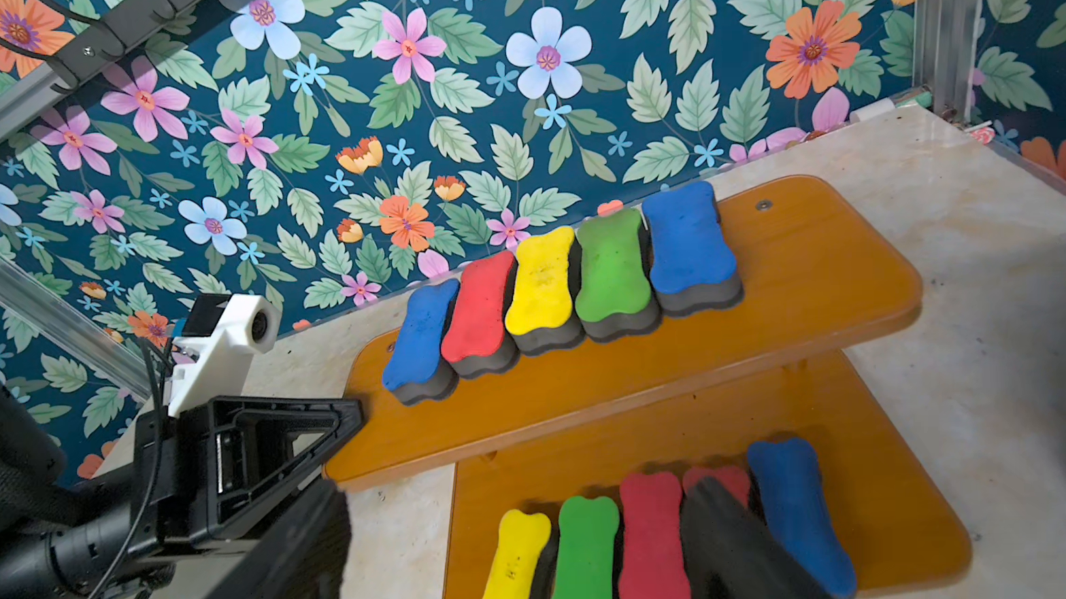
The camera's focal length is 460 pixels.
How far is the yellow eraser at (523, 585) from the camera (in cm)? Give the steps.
Physical span: about 3.8 cm
Opposite edges: (488, 580), (551, 590)
Span in pixels = sqrt((551 - 488)^2 + (590 - 580)^2) = 64 px
Depth = focal length * physical span / span in pixels = 460 * 3.8 / 64 = 27.3 cm
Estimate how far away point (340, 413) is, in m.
0.255
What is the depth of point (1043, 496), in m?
0.225
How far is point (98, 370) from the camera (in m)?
0.784
